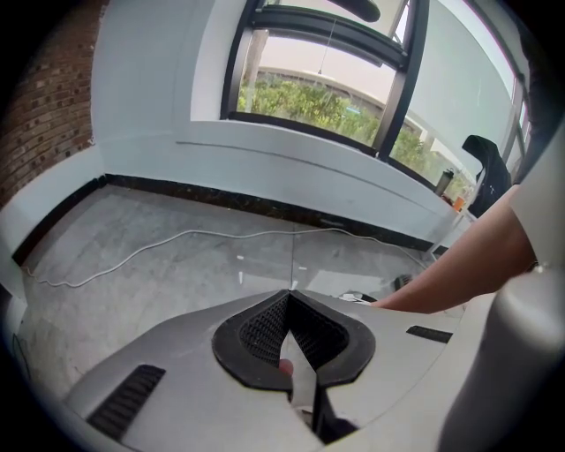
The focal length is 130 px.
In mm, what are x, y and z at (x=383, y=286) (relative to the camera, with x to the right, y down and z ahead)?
(400, 256, 449)

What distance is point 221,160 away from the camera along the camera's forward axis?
18.92 inches

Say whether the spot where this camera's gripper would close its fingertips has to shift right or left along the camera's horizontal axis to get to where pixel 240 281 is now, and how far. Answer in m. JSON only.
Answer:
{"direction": "left", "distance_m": 0.144}

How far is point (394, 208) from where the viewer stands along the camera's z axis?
0.549 metres

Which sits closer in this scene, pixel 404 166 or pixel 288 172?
pixel 288 172

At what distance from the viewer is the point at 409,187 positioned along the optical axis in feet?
1.553

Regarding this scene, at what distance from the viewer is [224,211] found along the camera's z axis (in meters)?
0.595

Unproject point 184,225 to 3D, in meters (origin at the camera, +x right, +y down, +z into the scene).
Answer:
(-0.416, 0.005, 0.476)

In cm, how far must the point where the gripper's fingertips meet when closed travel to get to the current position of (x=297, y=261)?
37.1

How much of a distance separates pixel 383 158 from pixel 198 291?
104.1 centimetres

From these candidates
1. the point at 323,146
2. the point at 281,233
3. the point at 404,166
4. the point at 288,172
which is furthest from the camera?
the point at 404,166

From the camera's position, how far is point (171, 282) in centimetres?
30.4

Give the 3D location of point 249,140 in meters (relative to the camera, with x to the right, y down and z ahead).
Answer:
(-0.133, -0.304, 0.433)

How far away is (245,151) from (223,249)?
0.370 metres

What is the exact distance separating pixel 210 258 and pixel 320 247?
0.422m

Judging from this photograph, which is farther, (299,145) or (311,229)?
(311,229)

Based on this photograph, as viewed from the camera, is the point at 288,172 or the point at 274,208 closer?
the point at 288,172

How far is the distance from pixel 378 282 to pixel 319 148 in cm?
57.3

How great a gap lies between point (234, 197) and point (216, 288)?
39.4 cm

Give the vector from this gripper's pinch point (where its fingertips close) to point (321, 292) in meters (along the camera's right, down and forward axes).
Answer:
(0.107, 0.167, 0.286)

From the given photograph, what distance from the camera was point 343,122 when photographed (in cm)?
64.2

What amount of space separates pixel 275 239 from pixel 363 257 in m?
0.403

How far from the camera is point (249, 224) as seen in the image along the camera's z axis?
56.5cm

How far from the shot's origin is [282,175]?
0.508 meters

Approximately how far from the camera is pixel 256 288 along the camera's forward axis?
1.204 ft

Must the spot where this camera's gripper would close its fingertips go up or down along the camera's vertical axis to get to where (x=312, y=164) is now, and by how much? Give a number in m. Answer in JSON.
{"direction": "up", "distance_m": 0.278}

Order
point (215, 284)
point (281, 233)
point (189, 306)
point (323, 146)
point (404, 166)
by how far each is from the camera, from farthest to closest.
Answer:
1. point (404, 166)
2. point (281, 233)
3. point (323, 146)
4. point (215, 284)
5. point (189, 306)
